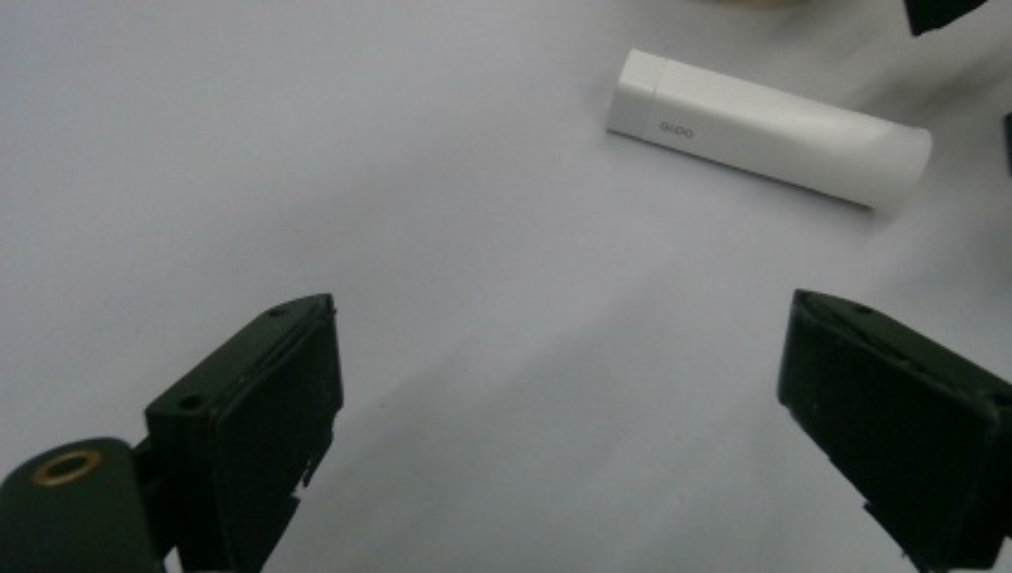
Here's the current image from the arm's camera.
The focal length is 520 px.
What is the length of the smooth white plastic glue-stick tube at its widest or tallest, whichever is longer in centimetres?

9.1 cm.

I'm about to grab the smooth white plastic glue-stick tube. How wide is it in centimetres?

2.4 cm.

